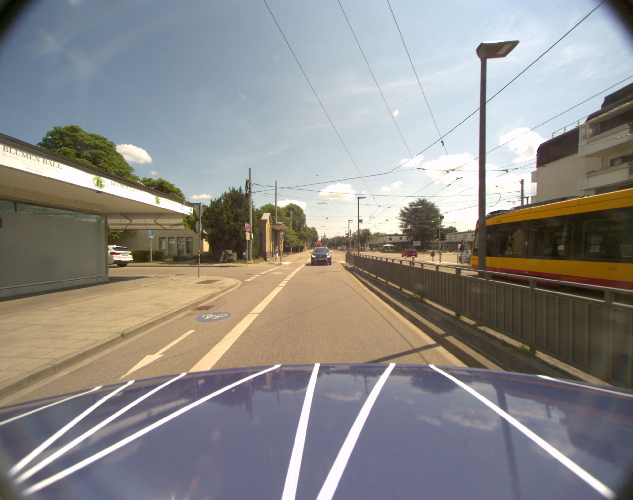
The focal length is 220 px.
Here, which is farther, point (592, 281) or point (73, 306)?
point (592, 281)

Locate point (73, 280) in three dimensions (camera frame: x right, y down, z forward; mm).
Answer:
(-8436, 972, 7682)

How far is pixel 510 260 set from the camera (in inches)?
390

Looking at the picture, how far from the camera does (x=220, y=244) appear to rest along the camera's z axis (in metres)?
20.3

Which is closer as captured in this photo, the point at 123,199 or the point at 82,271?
the point at 123,199

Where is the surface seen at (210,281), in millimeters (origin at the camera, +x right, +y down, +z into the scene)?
(-5244, 1404, 10851)

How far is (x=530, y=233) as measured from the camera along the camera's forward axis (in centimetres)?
905

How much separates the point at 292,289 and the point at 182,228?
6674 millimetres

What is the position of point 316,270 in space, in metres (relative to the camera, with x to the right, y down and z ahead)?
(-0.11, 1.29, 15.88)

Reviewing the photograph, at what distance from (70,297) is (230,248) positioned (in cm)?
1371

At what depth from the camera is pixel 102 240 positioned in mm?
8714

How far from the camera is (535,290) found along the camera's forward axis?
871cm

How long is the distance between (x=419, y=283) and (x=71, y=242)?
1121 cm

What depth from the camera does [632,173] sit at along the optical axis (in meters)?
15.5

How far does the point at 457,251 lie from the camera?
6881cm

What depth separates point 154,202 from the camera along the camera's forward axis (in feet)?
27.8

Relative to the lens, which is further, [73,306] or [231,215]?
[231,215]

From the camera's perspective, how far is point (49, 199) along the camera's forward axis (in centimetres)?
696

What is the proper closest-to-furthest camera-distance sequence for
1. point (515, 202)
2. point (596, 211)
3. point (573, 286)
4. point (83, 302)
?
1. point (83, 302)
2. point (596, 211)
3. point (573, 286)
4. point (515, 202)

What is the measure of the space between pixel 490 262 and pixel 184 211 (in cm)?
1508

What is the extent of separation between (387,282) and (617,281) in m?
6.34

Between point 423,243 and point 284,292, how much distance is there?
79670 millimetres

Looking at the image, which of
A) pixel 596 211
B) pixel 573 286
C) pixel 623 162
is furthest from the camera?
pixel 623 162
